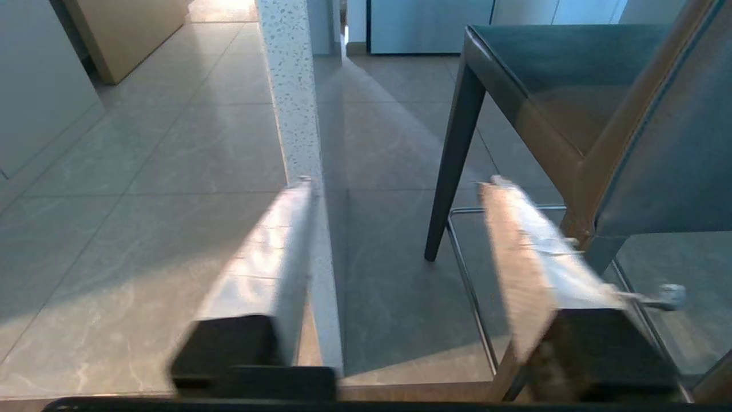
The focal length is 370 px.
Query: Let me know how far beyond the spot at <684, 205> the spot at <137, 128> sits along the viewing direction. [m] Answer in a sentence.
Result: Along the optical axis, the spot at <137, 128> is offset behind the spot at <684, 205> by 1.128 m.
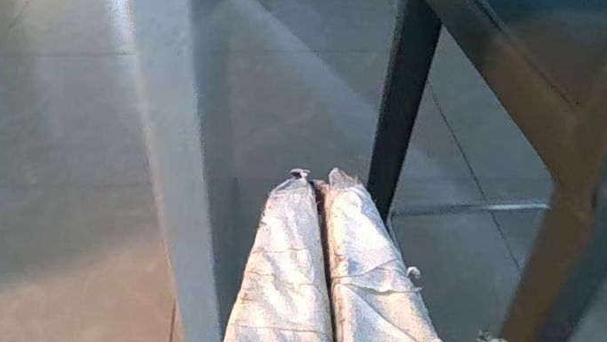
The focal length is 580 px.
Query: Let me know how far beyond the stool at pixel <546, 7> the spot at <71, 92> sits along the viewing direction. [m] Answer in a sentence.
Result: Along the optical axis, the spot at <71, 92> is offset behind the stool at pixel <546, 7> by 0.947 m.
